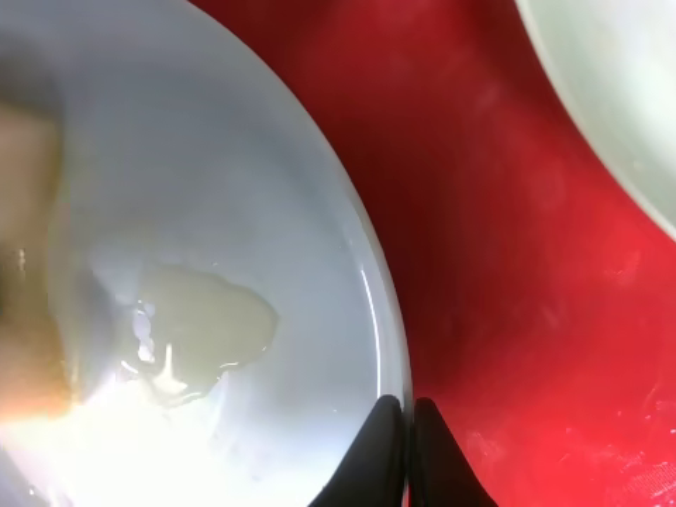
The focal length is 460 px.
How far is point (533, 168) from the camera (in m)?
0.098
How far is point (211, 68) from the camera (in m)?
0.105
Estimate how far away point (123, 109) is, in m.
0.115
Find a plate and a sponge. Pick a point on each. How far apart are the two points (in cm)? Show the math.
Plate: pixel (213, 190), depth ≈ 11.3 cm
Sponge: pixel (16, 386), depth ≈ 13.5 cm
Offset across the image ≈ 8.8 cm
Depth offset = 13.5 - 11.3 = 2.2 cm
Straight-line distance = sqrt(offset across the image^2 + depth offset^2) = sqrt(8.8^2 + 2.2^2) = 9.1 cm
